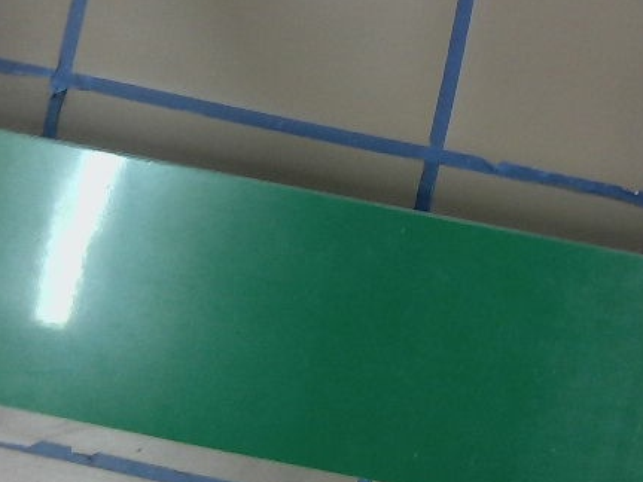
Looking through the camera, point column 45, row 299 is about 39.3 centimeters away.
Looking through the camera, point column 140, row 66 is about 45.6 centimeters away.
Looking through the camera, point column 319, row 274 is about 37.8 centimeters away.
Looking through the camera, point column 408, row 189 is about 44.0 centimeters away.
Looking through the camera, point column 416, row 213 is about 37.1 centimeters away.
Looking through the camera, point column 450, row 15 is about 43.6 centimeters away.
